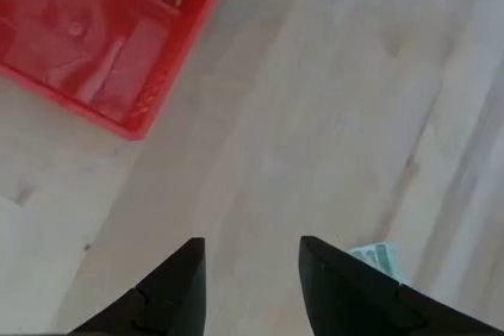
- Check: the red tray at 57,29 lies to the left of the end effector?
= Yes.
- As the gripper's camera sees it, which way, up or down, to aim at the red tray at 57,29?
= up
- Tell me whether the jaws would still fall short of the red tray at 57,29 once pushed 12 cm along their axis.
= Yes.
